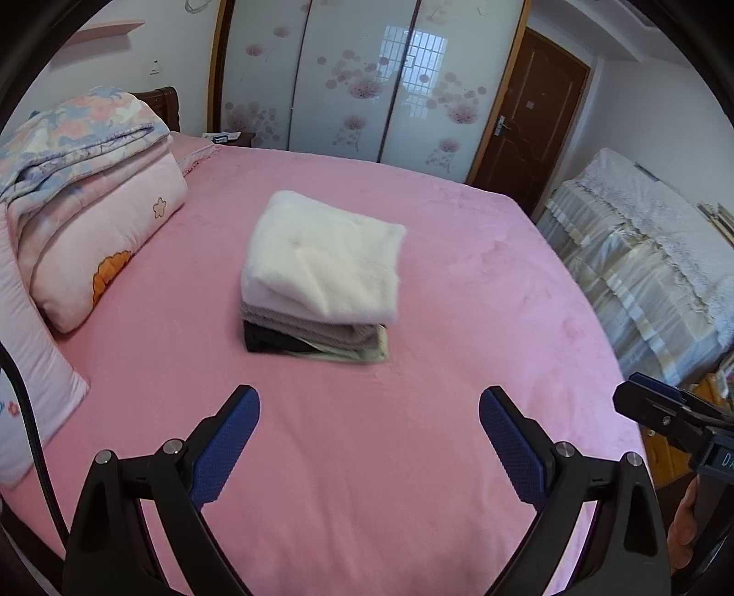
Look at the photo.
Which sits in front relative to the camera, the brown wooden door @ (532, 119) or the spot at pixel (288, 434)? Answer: the spot at pixel (288, 434)
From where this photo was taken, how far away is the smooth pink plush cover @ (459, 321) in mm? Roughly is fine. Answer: about 670 mm
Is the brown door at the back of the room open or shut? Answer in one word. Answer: Shut
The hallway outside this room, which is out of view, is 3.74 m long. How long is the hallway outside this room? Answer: The hallway is 3.74 m long.
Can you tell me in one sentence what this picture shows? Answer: A gripper with two blue-padded fingers is held over a pink-covered bed with a stack of folded fabric on it, in a bedroom with a floral-patterned wardrobe and a brown door.
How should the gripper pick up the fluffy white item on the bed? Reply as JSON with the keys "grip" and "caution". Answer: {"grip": "pinch the soft fabric firmly between both fingers and lift slowly", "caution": "keep it level so it does not unfold or drag the layers beneath it"}
